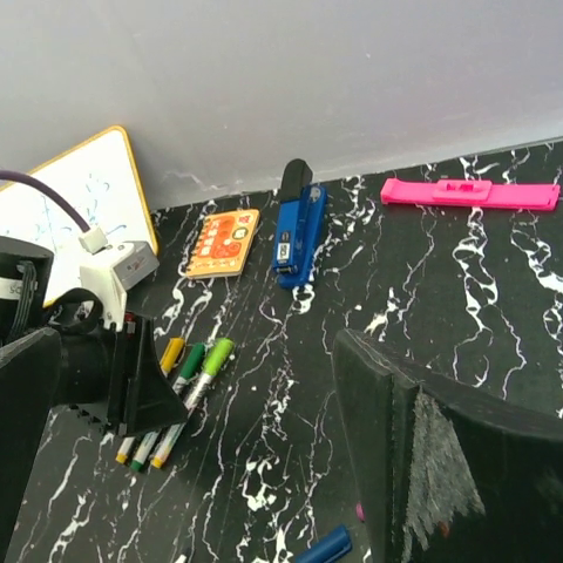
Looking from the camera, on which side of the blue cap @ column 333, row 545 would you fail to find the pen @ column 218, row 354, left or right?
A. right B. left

A

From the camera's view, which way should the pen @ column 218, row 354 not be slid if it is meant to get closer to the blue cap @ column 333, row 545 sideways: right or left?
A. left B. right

A

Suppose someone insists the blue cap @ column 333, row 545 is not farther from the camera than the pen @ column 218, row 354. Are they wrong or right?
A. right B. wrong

A

